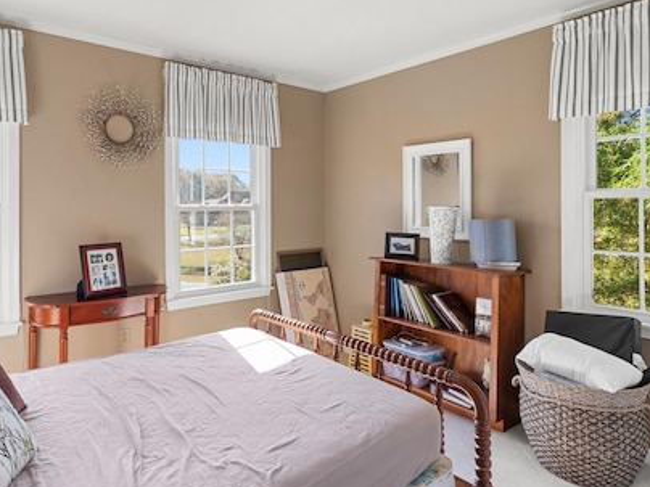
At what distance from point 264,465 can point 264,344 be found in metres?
1.00

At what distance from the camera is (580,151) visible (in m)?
2.83

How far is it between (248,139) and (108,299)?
169 cm

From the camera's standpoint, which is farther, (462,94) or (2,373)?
(462,94)

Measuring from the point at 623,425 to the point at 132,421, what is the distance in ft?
7.29

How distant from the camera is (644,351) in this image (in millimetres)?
2726

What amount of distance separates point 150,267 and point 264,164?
1.32 m

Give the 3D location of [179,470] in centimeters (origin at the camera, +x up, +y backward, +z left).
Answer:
(-61, -128, 40)

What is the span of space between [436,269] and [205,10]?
88.9 inches

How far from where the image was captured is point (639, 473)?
2.66 meters

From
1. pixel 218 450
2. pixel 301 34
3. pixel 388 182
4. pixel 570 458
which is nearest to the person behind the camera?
pixel 218 450

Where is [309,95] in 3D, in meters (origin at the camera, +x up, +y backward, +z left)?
(1.41, -4.22, 0.16)

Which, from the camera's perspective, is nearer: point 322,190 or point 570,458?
point 570,458

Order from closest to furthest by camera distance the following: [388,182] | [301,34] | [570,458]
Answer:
[570,458], [301,34], [388,182]

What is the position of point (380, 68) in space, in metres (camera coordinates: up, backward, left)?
(1.48, -3.76, -0.45)

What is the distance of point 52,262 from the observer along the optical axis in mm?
2830

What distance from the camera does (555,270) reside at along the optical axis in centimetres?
296

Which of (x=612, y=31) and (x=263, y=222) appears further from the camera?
(x=263, y=222)

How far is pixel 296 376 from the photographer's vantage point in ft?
6.34

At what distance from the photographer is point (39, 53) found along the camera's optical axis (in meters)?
2.66

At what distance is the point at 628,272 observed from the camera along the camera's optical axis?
2813 millimetres

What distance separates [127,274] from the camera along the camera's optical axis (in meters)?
3.17

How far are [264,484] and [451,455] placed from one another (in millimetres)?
1821
